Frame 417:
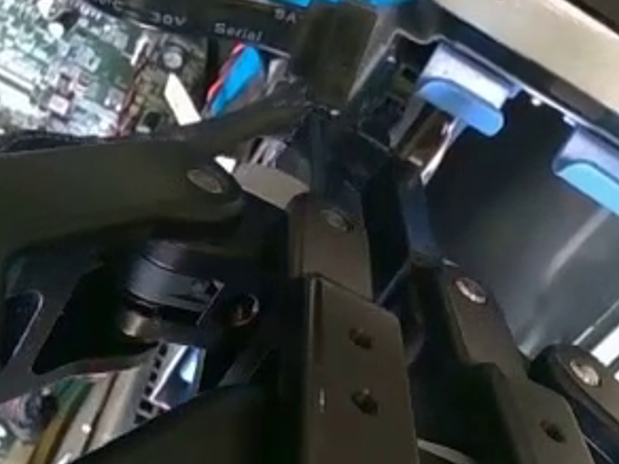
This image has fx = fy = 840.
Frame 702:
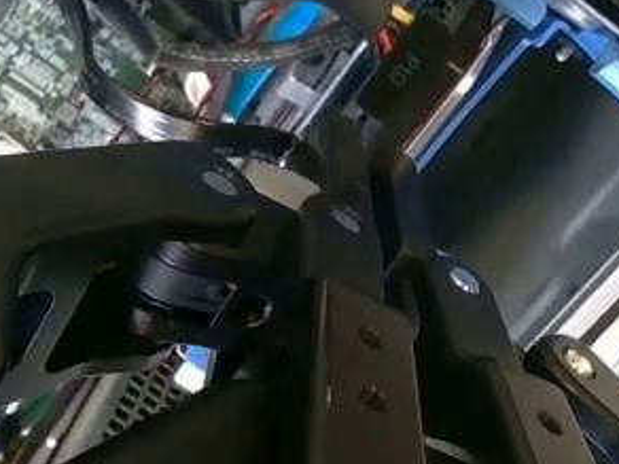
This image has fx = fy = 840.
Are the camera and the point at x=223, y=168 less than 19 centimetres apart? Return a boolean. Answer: True
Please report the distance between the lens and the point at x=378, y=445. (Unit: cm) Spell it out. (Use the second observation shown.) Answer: Eight centimetres.
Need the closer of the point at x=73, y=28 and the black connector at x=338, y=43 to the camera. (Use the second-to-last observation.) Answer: The black connector at x=338, y=43.
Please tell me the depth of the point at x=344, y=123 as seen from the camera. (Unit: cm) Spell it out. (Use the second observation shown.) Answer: Sixteen centimetres.
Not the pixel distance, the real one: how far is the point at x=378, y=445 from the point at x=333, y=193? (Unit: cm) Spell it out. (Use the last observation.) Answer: Six centimetres.
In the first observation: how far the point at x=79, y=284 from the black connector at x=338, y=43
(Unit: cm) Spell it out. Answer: Five centimetres.
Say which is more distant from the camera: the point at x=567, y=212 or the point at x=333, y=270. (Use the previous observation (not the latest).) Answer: The point at x=567, y=212.
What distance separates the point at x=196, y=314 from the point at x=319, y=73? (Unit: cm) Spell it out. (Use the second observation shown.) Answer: Eleven centimetres.
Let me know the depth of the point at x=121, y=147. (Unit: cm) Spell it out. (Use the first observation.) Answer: Eleven centimetres.
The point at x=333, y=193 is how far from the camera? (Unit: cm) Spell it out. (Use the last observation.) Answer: Thirteen centimetres.
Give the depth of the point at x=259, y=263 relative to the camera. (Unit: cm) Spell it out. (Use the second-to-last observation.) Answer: Twelve centimetres.
